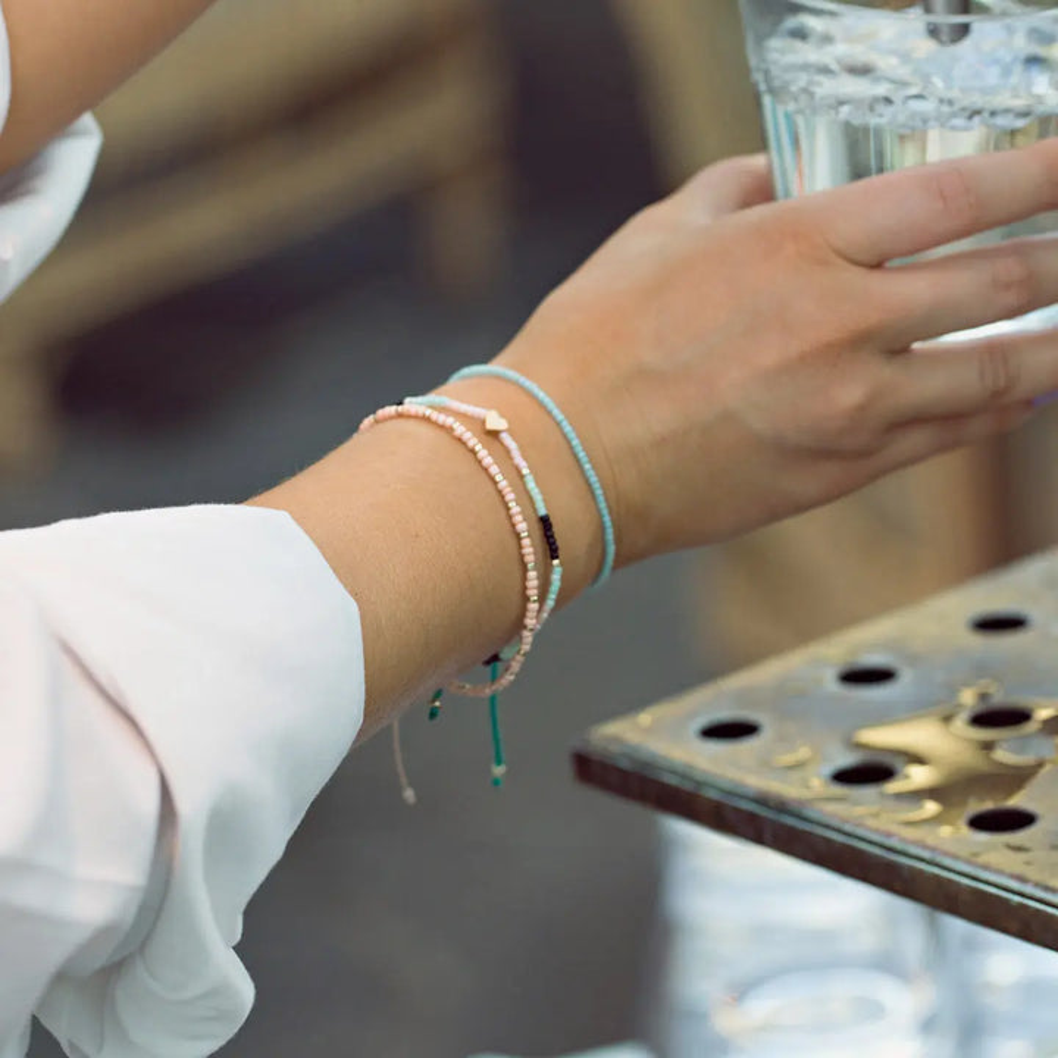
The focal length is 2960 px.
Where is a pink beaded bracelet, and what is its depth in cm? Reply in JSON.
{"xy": [517, 531], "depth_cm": 66.9}
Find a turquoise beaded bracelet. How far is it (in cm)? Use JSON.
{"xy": [572, 444], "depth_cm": 69.1}
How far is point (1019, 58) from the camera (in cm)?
65.9
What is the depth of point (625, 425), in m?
0.693
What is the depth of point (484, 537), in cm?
66.4
